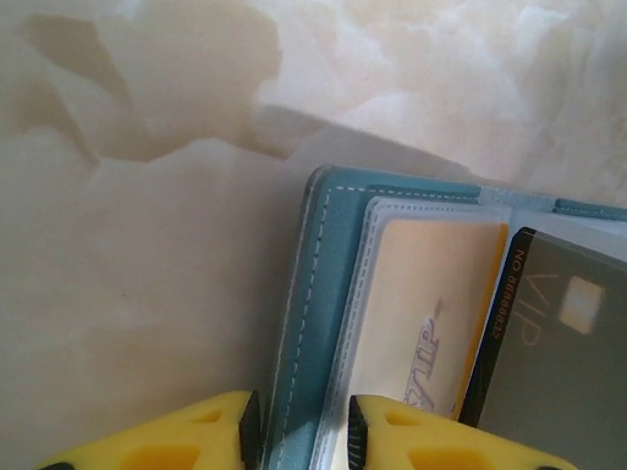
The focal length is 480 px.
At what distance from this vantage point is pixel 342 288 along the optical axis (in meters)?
0.09

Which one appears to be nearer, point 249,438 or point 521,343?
point 249,438

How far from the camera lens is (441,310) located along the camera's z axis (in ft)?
0.37

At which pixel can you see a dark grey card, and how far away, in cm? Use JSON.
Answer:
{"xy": [603, 371], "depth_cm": 9.6}

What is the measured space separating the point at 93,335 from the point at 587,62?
0.495 ft

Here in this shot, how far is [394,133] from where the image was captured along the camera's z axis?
107mm

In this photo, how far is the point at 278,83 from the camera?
0.288ft

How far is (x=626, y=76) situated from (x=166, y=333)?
16.5 centimetres

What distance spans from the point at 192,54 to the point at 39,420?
0.07 m

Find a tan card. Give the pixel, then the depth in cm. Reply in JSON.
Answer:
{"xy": [432, 311], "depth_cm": 11.1}

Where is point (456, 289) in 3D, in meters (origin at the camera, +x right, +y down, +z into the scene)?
(0.034, 0.013, 0.115)

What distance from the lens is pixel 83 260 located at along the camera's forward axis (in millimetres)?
76

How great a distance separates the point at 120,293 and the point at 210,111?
3.5 centimetres

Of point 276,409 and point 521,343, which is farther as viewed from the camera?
point 521,343

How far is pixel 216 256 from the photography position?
0.09 metres

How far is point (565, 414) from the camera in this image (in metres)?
0.10

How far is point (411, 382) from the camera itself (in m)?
0.11

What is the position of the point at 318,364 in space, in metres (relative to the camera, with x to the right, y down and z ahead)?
(0.001, 0.025, 0.094)

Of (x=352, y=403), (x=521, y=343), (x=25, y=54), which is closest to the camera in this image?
(x=25, y=54)
